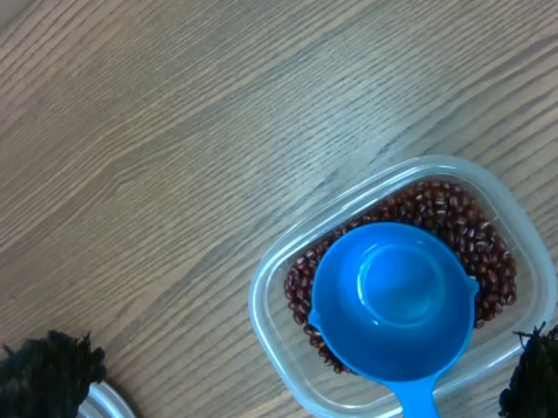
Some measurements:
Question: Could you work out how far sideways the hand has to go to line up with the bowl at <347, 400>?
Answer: right 2.4cm

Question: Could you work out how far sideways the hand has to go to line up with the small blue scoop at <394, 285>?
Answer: right 5.3cm

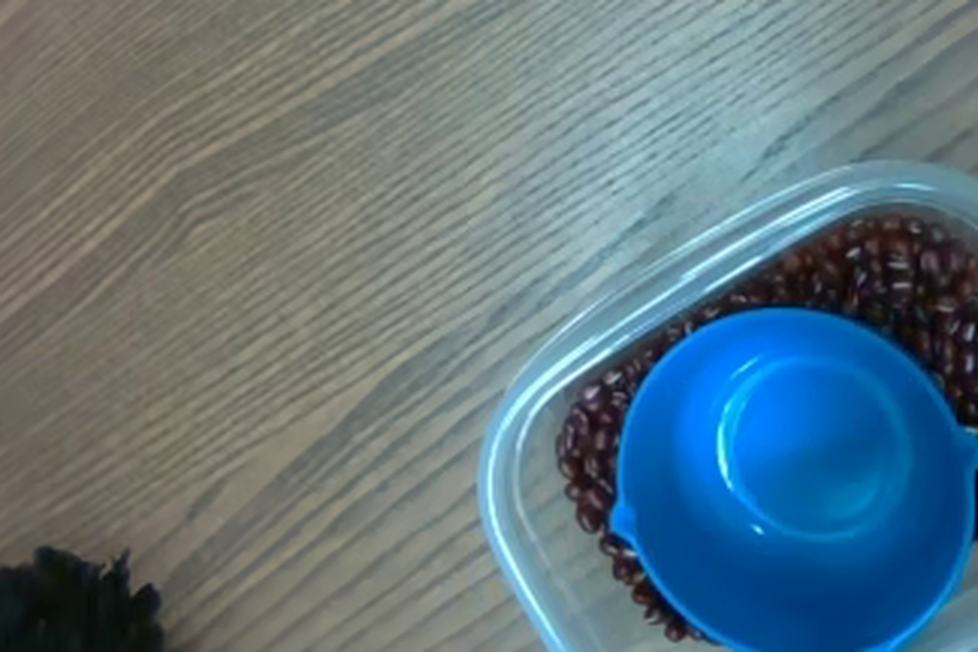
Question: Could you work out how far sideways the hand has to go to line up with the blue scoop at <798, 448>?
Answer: right 5.3cm

